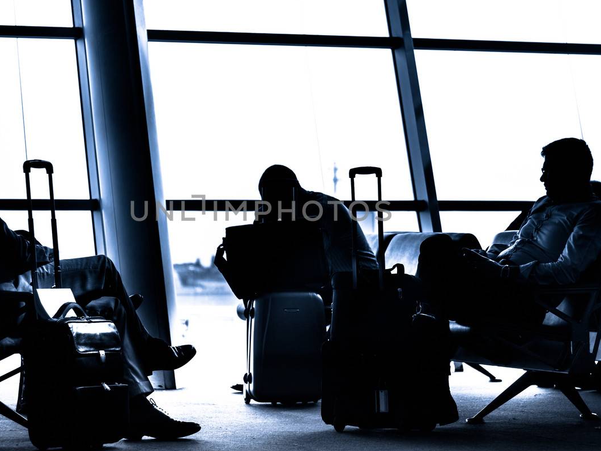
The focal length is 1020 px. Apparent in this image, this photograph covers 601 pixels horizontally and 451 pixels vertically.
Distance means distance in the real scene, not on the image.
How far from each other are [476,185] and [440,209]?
1.30ft

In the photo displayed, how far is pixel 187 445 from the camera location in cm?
351

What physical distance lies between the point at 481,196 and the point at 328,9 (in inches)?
71.0

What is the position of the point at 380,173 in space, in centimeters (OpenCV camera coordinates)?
(31, -20, 397)

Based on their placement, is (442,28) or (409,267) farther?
(442,28)

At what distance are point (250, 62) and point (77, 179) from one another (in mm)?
1539

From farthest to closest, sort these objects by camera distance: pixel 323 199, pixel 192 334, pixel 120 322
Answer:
pixel 192 334, pixel 323 199, pixel 120 322

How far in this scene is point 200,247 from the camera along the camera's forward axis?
7.02m

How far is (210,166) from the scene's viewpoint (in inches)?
279

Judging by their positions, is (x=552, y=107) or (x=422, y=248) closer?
(x=422, y=248)

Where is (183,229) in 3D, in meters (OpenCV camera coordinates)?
(-0.80, 0.03, 6.94)

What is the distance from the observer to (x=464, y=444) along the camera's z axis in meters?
3.54

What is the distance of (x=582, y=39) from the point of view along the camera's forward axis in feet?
27.3

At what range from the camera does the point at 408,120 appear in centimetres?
758

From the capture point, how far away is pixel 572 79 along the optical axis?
8187 mm

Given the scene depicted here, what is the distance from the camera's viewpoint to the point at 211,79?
719cm

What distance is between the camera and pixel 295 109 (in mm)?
7409

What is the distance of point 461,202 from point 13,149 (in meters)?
3.21

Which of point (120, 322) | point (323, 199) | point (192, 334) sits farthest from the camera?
point (192, 334)

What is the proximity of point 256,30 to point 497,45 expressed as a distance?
1911 mm

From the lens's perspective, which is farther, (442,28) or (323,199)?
(442,28)

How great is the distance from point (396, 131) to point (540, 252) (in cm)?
345

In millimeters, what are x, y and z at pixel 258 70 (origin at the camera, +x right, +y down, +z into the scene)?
(-307, -1121, 7335)
